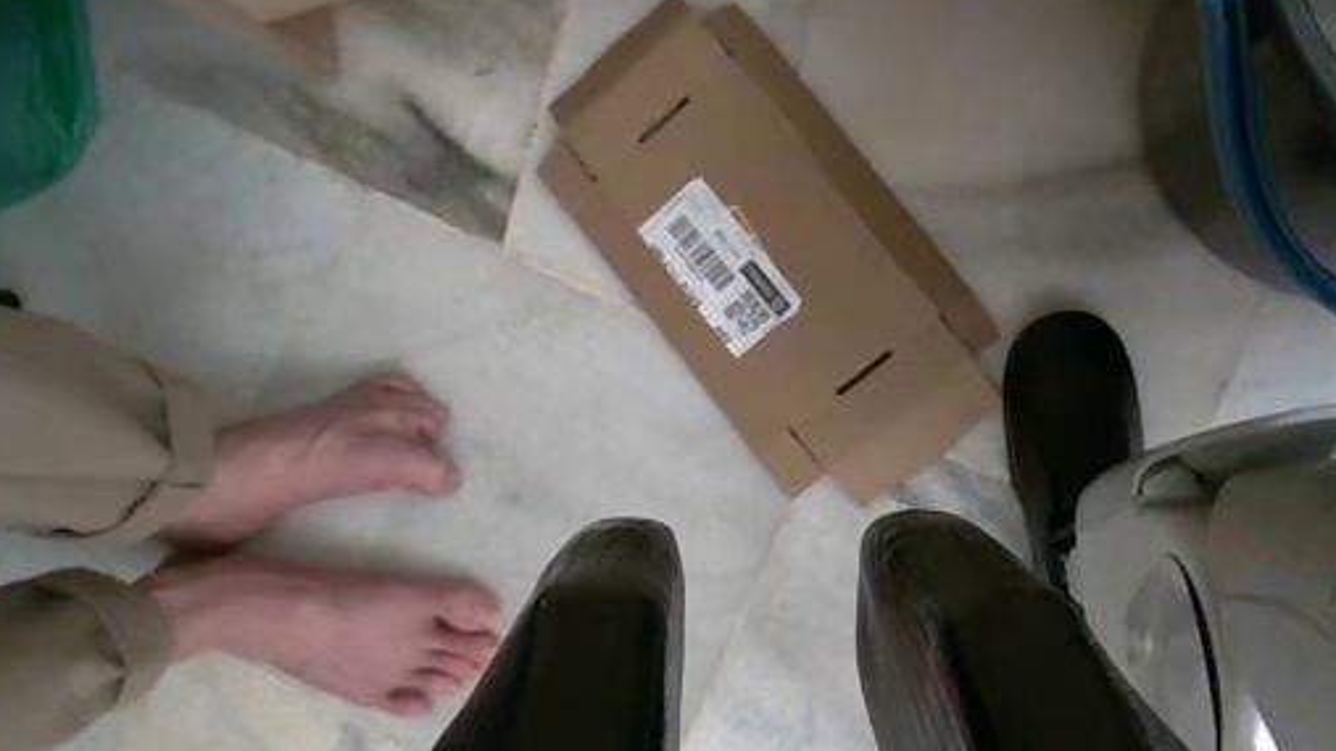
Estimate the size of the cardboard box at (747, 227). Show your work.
Physical span ≈ 30.6 cm
Edges: (609, 54), (935, 461)
Span in pixels = √((935 - 609)² + (461 - 54)²) = 521 px
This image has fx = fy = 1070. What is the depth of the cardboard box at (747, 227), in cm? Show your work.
Distance from the camera = focal length × physical span / span in pixels = 1070 × 30.6 / 521 = 62.8 cm
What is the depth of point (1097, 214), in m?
0.589
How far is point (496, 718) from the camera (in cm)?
6.8
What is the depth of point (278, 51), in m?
0.619
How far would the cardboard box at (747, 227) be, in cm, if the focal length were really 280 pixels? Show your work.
Distance from the camera = focal length × physical span / span in pixels = 280 × 30.6 / 521 = 16.4 cm
